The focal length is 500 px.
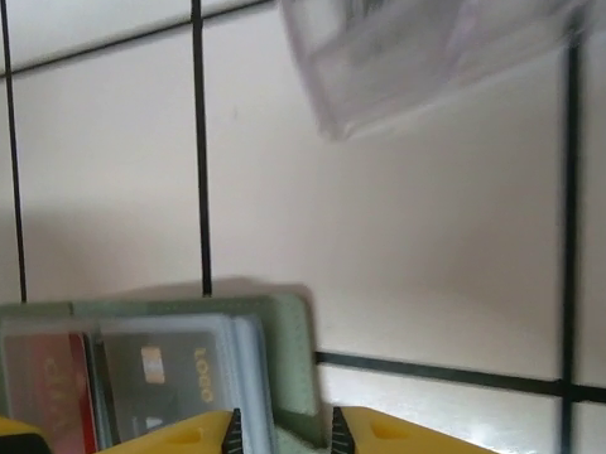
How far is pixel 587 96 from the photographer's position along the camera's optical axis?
10.7 centimetres

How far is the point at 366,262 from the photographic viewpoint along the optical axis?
0.131 m

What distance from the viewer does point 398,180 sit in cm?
12.7

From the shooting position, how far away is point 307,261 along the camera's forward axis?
139 mm

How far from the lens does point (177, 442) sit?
2.90 inches

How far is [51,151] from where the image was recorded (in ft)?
0.623

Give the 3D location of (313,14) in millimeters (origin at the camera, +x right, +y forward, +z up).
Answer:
(3, 135, 56)

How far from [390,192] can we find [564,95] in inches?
1.68

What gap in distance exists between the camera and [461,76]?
0.118 m

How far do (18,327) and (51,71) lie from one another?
0.104 m

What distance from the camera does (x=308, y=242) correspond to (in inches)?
5.47

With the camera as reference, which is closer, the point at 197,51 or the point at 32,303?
the point at 197,51

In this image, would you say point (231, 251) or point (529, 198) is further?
point (231, 251)

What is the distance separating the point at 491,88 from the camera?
116 millimetres

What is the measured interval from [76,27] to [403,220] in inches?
5.47

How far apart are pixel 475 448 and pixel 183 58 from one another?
0.135m

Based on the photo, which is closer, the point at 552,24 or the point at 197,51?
the point at 552,24

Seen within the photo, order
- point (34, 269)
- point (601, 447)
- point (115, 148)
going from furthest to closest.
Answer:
point (34, 269) > point (115, 148) > point (601, 447)

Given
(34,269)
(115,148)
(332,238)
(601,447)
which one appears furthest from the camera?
(34,269)

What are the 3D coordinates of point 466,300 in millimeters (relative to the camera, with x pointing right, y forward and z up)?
(39, 120, -18)

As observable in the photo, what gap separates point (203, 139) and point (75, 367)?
0.315 ft

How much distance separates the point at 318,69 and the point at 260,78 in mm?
18

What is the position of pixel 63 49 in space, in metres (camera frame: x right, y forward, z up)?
(-0.089, 0.183, 0.066)
